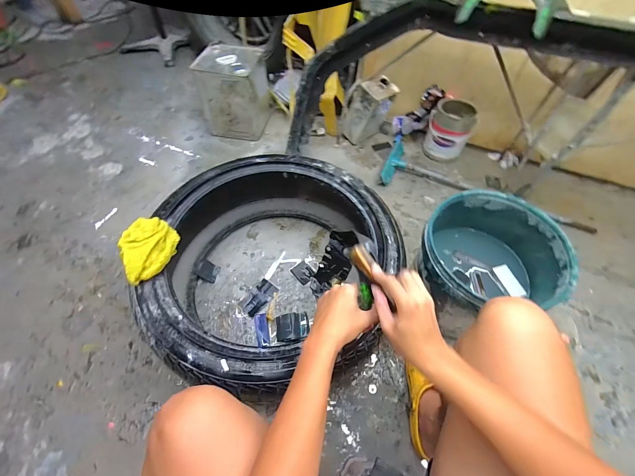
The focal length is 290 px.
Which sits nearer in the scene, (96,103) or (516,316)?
(516,316)

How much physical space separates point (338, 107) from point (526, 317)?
3.758ft

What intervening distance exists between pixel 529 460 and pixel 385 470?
297 mm

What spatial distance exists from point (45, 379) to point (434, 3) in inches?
57.04

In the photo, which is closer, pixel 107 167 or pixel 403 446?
pixel 403 446

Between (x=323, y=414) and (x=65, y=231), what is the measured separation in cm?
114.7

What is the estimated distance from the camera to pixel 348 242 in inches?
24.03

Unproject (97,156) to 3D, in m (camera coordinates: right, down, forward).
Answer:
(-0.973, -0.361, 1.262)

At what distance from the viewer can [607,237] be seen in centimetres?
105.7

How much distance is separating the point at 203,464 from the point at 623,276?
1351 millimetres

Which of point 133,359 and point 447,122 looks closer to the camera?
point 133,359

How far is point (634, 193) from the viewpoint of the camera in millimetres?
1138

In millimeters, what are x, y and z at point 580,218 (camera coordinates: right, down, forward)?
(1034, -76, 1121)

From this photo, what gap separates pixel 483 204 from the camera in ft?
2.438

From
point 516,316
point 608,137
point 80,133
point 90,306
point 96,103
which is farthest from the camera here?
point 96,103

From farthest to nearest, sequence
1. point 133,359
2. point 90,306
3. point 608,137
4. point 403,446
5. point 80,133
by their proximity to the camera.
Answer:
point 80,133 → point 608,137 → point 90,306 → point 133,359 → point 403,446

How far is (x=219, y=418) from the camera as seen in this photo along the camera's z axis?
0.335m

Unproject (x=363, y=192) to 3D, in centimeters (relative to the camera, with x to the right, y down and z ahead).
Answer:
(13.1, -12.8, 80.5)

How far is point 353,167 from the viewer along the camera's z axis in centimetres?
125.7

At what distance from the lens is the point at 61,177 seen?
3.799 feet

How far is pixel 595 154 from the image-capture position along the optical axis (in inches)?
47.79

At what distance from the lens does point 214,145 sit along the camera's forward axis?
4.299 ft

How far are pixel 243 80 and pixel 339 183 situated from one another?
61.4 centimetres
